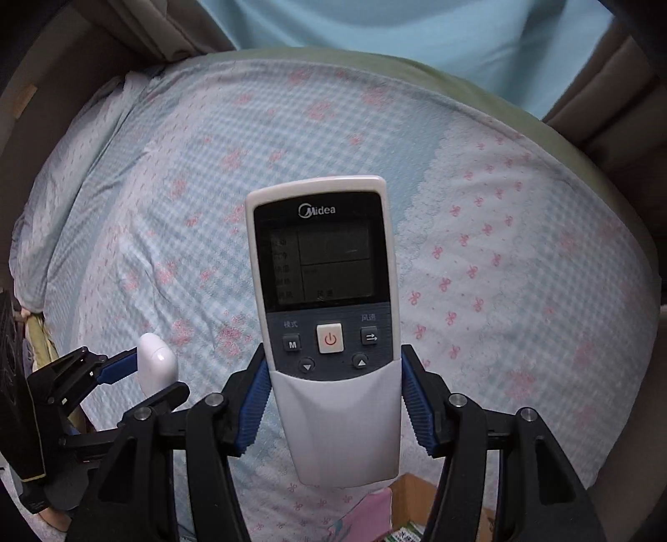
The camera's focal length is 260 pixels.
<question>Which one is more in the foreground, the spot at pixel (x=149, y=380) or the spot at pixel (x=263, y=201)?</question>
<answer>the spot at pixel (x=263, y=201)</answer>
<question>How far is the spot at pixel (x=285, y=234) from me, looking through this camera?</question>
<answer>9.1 cm</answer>
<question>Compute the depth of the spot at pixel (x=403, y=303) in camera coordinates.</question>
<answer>28.2 cm</answer>
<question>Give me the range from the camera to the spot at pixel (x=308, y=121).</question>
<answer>34.0 cm</answer>
